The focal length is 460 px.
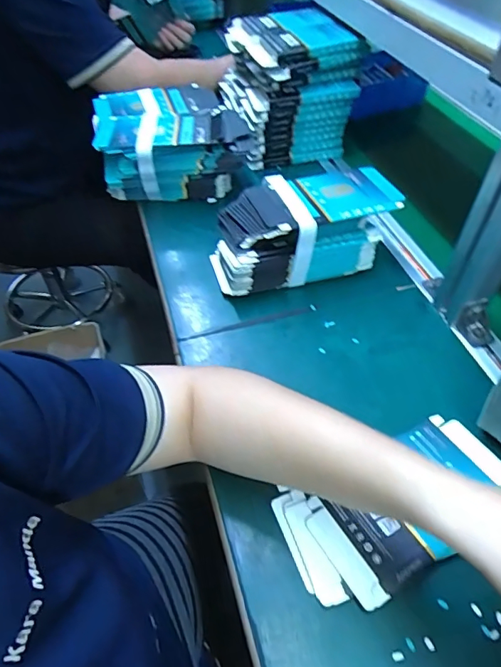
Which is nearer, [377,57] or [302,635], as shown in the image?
[302,635]

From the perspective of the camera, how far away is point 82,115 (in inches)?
31.99

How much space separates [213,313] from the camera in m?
0.525

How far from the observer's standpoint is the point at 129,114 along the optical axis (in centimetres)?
66.1

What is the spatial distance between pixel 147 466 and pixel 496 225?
0.380 m

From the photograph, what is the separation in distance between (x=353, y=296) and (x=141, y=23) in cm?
90.7

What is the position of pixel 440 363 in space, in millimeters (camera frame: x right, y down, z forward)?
(200, 31, 481)

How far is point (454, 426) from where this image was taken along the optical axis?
0.421m

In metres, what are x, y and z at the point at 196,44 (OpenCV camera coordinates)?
(-0.126, -0.680, 1.075)

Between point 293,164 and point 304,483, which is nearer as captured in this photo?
point 304,483

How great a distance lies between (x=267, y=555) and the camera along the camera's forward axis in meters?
0.360

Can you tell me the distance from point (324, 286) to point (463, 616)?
0.347 m

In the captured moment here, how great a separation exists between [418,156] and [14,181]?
819 mm

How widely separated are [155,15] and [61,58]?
383 millimetres

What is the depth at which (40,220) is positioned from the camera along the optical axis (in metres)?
0.978

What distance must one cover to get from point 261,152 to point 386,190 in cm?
25.2

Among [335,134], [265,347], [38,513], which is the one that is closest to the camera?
[38,513]

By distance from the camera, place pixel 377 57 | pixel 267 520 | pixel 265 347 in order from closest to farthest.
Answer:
1. pixel 267 520
2. pixel 265 347
3. pixel 377 57

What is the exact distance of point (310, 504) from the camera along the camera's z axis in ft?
1.234

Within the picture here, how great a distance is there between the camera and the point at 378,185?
0.541 meters

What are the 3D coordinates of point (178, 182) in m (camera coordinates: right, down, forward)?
(-0.101, -0.212, 0.643)

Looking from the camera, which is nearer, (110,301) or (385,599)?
(385,599)

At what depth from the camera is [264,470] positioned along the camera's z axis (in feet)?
1.125
